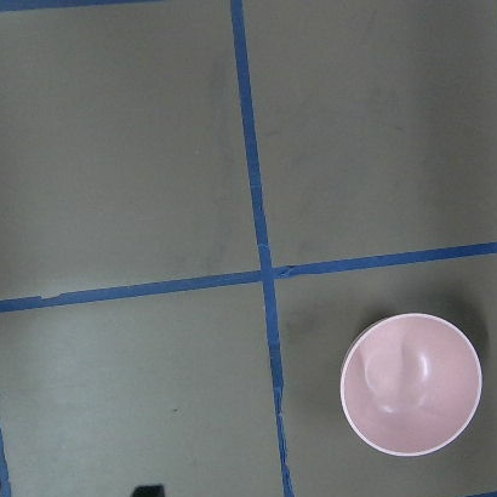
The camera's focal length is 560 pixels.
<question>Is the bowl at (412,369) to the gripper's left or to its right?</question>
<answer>right</answer>
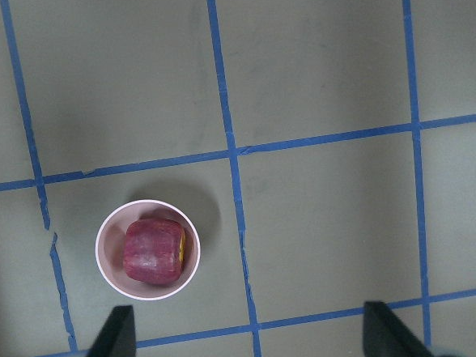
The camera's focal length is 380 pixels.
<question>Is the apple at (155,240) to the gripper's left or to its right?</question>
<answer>left</answer>
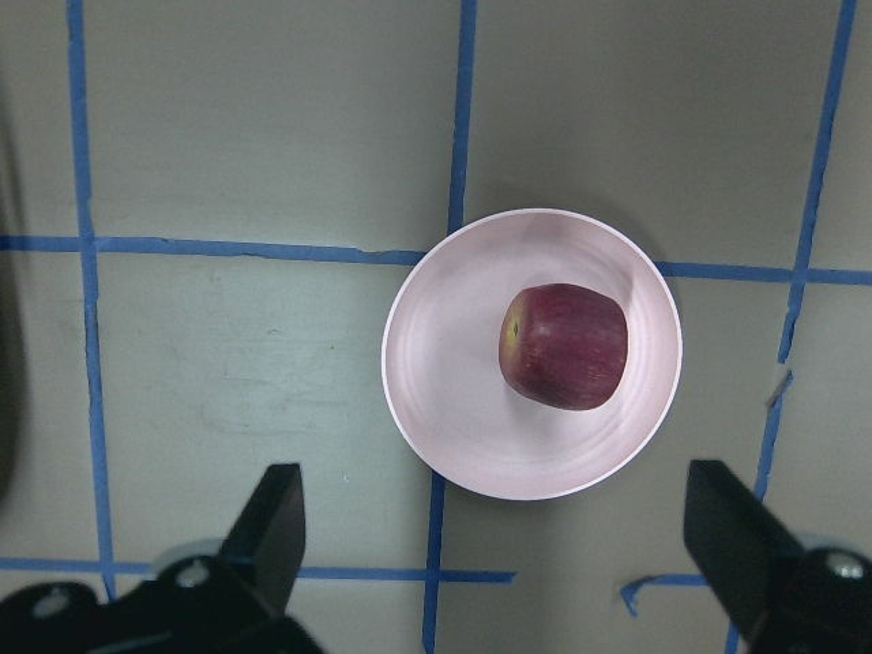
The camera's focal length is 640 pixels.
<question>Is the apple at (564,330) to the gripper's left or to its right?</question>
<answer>right</answer>
